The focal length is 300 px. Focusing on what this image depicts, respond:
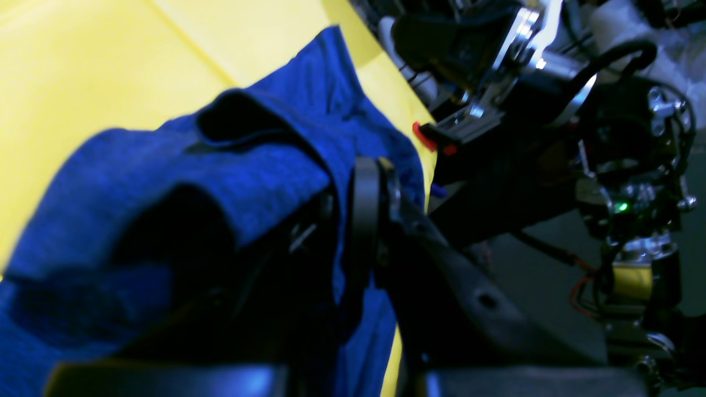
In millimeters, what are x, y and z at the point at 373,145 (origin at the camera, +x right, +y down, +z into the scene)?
(18, -71, 375)

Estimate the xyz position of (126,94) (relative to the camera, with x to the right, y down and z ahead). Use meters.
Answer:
(-0.142, -0.066, 0.182)

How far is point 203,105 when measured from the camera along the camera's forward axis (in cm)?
22.1

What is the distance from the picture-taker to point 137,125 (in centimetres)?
18.0

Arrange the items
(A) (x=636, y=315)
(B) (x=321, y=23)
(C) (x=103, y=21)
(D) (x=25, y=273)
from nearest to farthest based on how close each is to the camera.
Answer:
(D) (x=25, y=273), (C) (x=103, y=21), (A) (x=636, y=315), (B) (x=321, y=23)

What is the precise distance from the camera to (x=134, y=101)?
184 mm

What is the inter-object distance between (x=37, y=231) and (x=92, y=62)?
0.362ft

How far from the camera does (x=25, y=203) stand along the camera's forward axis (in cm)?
12.8

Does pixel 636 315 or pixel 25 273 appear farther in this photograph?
pixel 636 315

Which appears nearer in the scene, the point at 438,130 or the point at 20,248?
the point at 20,248

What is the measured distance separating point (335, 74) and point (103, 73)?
9.10 inches

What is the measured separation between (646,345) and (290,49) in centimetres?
44.7

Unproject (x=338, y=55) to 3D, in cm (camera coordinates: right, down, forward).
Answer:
(-2.5, -17.8, 36.6)

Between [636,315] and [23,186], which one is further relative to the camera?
[636,315]

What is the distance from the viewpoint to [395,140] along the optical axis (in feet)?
1.335

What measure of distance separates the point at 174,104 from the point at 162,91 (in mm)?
10

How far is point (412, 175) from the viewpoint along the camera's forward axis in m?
0.405

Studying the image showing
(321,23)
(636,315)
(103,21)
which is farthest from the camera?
(321,23)

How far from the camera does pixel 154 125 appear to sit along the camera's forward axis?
0.188 metres

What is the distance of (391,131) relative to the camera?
402 millimetres

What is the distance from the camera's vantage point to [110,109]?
0.565ft

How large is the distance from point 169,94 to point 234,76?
66 millimetres
